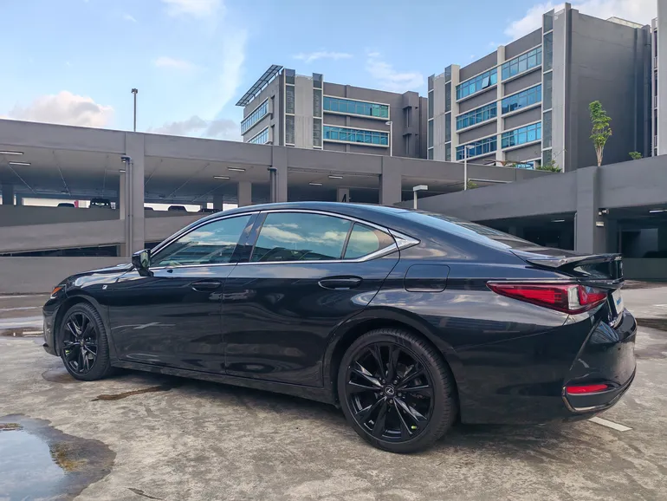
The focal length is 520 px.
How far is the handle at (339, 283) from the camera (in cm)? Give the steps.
Edge pixels: (318, 283), (361, 282)
Physical size ≈ 24.2 cm
Apparent size = √((361 - 318)² + (283 - 282)²) = 43 px
Depth = focal length · physical size / apparent size = 520 · 24.2 / 43 = 292.7 cm
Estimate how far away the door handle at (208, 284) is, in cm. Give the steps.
Edge pixels: (190, 286), (221, 284)
Physical size ≈ 20.4 cm
Apparent size = √((221 - 190)² + (286 - 284)²) = 31 px
Depth = focal length · physical size / apparent size = 520 · 20.4 / 31 = 342.2 cm
